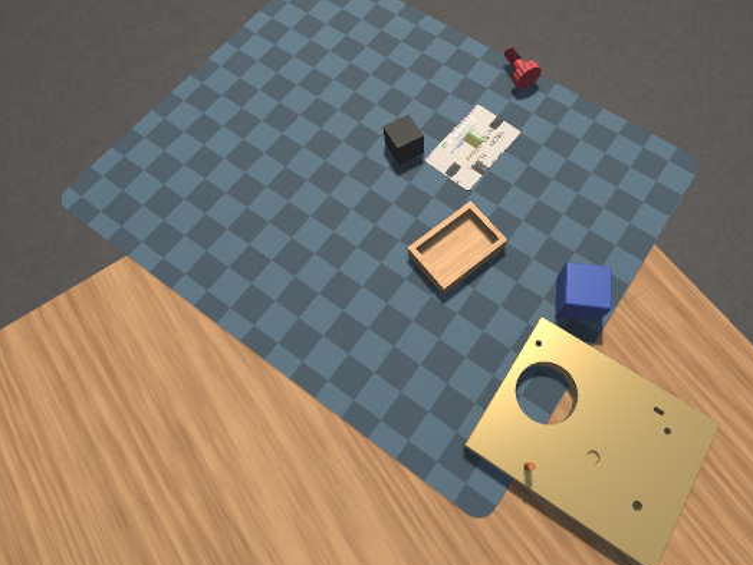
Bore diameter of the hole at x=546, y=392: 1.9 inches
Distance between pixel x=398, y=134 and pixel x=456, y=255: 4.9 inches
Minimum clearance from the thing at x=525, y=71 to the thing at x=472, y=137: 1.4 inches
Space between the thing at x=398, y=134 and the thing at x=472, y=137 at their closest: 0.2 inches
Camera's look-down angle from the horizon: 69°
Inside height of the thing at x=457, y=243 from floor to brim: 0.5 inches
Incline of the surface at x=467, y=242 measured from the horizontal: 0°
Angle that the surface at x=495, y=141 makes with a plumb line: 90°
